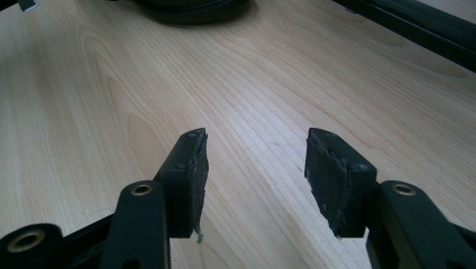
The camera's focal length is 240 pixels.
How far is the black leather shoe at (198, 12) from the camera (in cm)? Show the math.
Physical size ≈ 11.0 cm
Edge pixels: (145, 12), (241, 12)
Size in pixels = 241 − 145 = 96 px
Depth = focal length × physical size ÷ size in pixels = 240 × 11.0 ÷ 96 = 27.5 cm
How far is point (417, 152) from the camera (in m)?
0.158
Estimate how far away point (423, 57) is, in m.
0.192
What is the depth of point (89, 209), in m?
0.180
